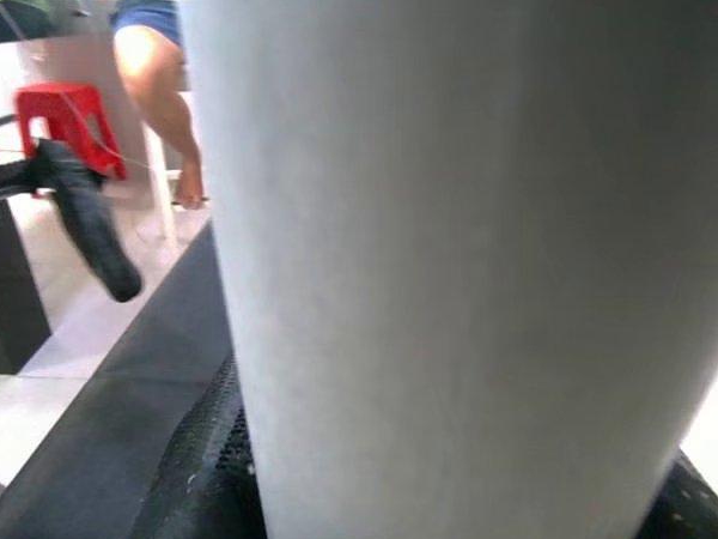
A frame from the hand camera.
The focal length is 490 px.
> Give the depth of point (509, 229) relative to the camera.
0.040 meters
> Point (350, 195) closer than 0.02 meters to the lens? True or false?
false
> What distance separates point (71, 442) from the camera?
0.172 meters
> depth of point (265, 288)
0.049 meters
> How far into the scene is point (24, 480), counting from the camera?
0.160 meters
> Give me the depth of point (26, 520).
0.149 meters
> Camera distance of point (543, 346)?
0.044 meters
